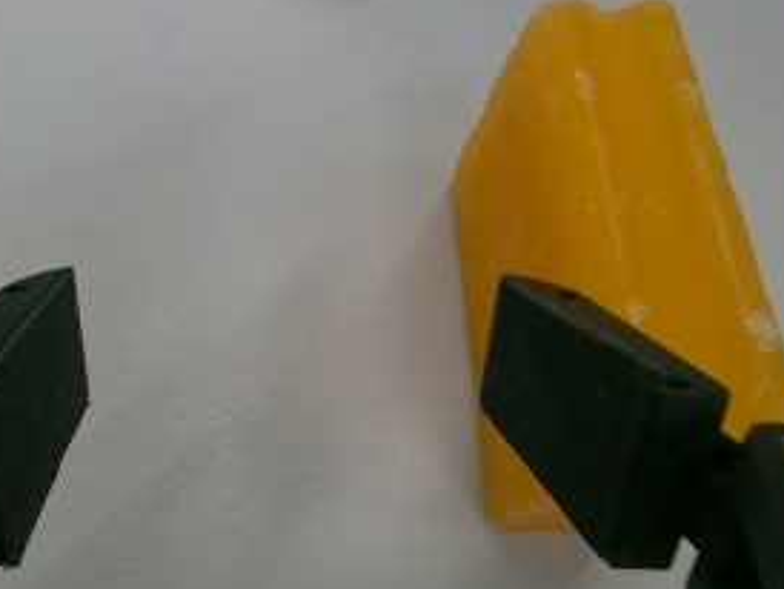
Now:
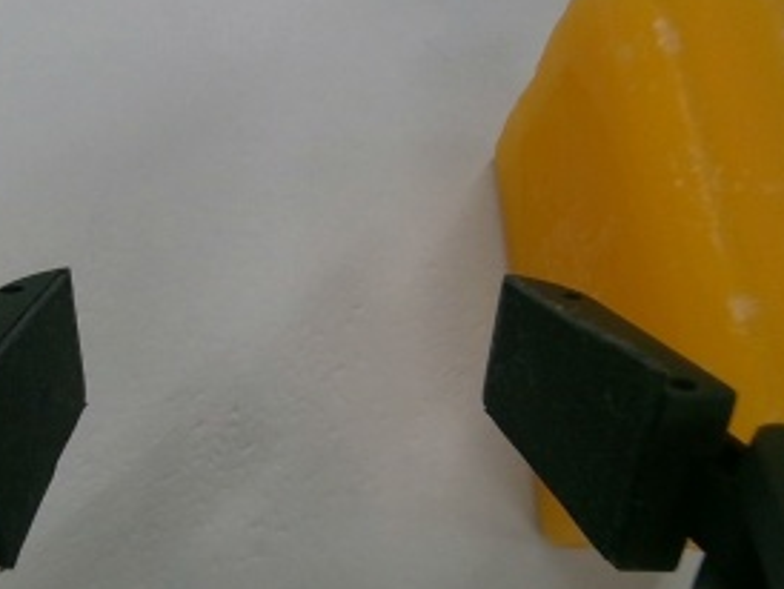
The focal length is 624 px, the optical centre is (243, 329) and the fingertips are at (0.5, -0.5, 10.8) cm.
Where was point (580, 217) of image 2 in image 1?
[518, 236]
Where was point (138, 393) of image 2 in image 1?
[125, 388]
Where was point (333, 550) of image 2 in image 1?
[301, 533]
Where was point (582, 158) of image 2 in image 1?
[519, 185]
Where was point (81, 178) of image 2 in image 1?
[73, 191]
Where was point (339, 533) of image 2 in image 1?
[306, 518]
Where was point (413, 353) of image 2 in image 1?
[376, 356]
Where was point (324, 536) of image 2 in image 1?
[293, 520]
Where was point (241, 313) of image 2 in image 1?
[221, 317]
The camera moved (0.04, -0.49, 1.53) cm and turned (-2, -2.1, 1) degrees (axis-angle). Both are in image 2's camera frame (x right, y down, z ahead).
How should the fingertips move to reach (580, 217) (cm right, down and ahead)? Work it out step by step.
In image 1: (518, 236)
Lens distortion: small
Corrected for the turn = (518, 236) rotated by (2, 2.1, -1) degrees = (546, 207)
Parallax in x = 546 − 580 = -34 px
Pixels from centre = 546 − 243 = 303 px
Depth = (focal length × move right − pixels from centre × move ahead) ÷ parallax = (624 × 0.04 − 303 × 1.53) ÷ (-34) = (24.96 − 463.59) ÷ (-34) = -438.63 ÷ (-34) = 12.9 cm
Right of the camera = (x − centre x) × depth ÷ focal length = (580 − 243) × 12.9 ÷ 624 = 7.0 cm
Down from the camera = (y − centre y) × depth ÷ focal length = (217 − 329) × 12.9 ÷ 624 = -2.3 cm
Offset = (right, down, depth) − fingertips = (7.0, -2.3, 12.9) − (0.5, -0.5, 10.8) = (6.5, -1.8, 2.1) cm
Would closing now pinch that exact spot? no
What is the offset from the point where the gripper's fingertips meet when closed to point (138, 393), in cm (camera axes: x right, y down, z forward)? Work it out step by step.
In image 1: (125, 388)
Lens distortion: small
Corrected for the turn = (125, 388) rotated by (2, 2.1, -1) degrees = (150, 368)
Parallax in y = 368 − 393 = -25 px
Pixels from centre = 368 − 329 = 39 px
Depth = (focal length × move down − pixels from centre × move ahead) ÷ parallax = (624 × (-0.49) − 39 × 1.53) ÷ (-25) = (-305.76 − 59.67) ÷ (-25) = -365.43 ÷ (-25) = 14.6 cm
Right of the camera = (x − centre x) × depth ÷ focal length = (138 − 243) × 14.6 ÷ 624 = -2.5 cm
Down from the camera = (y − centre y) × depth ÷ focal length = (393 − 329) × 14.6 ÷ 624 = 1.5 cm
Offset = (right, down, depth) − fingertips = (-2.5, 1.5, 14.6) − (0.5, -0.5, 10.8) = (-3.0, 2.0, 3.8) cm
Would closing now pinch that exact spot? no
